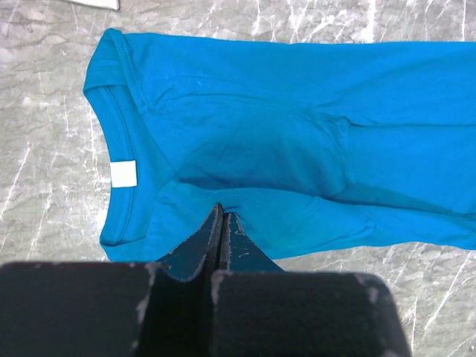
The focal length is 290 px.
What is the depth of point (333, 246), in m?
0.330
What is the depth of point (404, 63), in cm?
30.8
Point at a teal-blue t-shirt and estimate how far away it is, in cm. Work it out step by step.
Position in the image: (336, 146)
Edges: (280, 44), (280, 257)
Apparent span = 257 − 44 = 213 px
Physical span ≈ 22.5 cm
Depth = focal length × physical span ÷ apparent span = 290 × 22.5 ÷ 213 = 30.6 cm
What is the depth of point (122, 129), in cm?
28.3
